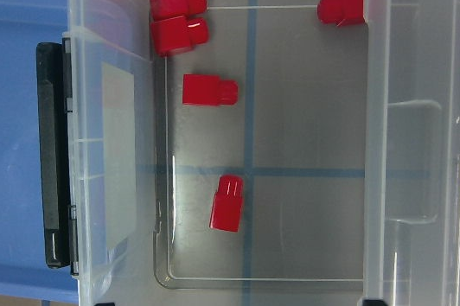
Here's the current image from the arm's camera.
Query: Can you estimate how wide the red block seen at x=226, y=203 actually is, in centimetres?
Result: approximately 2.9 centimetres
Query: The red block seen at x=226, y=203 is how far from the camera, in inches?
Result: approximately 16.4 inches
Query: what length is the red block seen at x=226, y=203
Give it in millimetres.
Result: approximately 58 millimetres
